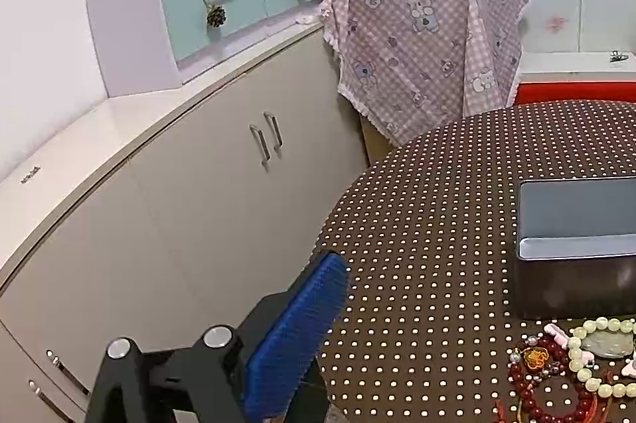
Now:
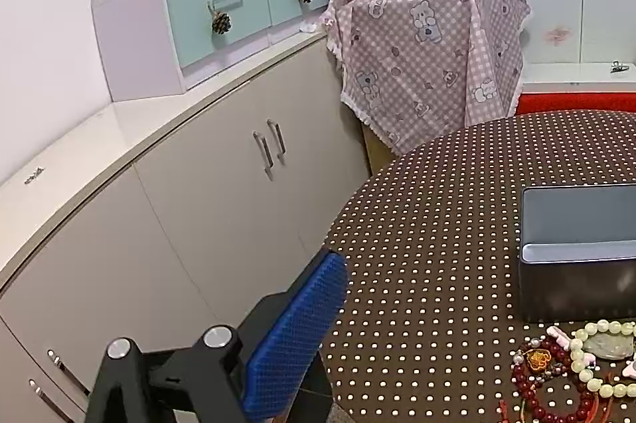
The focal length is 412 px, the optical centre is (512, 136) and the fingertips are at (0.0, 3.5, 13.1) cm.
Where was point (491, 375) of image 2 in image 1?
[487, 374]
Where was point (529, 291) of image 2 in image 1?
[526, 288]
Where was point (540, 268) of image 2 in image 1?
[537, 264]
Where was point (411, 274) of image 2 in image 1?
[407, 270]
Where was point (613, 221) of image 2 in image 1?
[613, 215]
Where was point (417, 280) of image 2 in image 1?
[413, 275]
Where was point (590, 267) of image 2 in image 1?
[589, 263]
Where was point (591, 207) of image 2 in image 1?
[591, 200]
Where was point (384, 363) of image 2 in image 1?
[379, 362]
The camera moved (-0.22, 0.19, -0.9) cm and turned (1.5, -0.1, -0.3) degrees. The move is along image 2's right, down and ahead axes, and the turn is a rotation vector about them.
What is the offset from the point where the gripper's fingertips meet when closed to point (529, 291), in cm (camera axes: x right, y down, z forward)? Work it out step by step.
Same point in image 1: (526, 288)
Lens distortion: small
Corrected for the turn = (526, 288) rotated by (-1.5, 0.1, 0.3) degrees = (526, 300)
Disparity in y = 300 - 291 = 9 px, too small to triangulate
Depth by eye ≈ 27.6 cm
Right of the camera ≈ 1.2 cm
Down from the camera ≈ 11.0 cm
Offset = (right, down, depth) - fingertips = (1.2, 11.0, 27.6) - (0.0, 3.5, 13.1) = (1.2, 7.5, 14.5) cm
Between the fingers? no
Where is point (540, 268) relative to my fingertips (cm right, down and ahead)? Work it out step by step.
Same point in image 1: (537, 264)
Lens distortion: small
Corrected for the turn = (537, 264) rotated by (-1.5, 0.1, 0.3) degrees = (537, 276)
Disparity in y = 276 - 268 = 8 px, too small to triangulate
Depth by eye ≈ 26.5 cm
Right of the camera ≈ 1.9 cm
Down from the camera ≈ 8.8 cm
Offset = (right, down, depth) - fingertips = (1.9, 8.8, 26.5) - (0.0, 3.5, 13.1) = (1.9, 5.3, 13.4) cm
Between the fingers? no
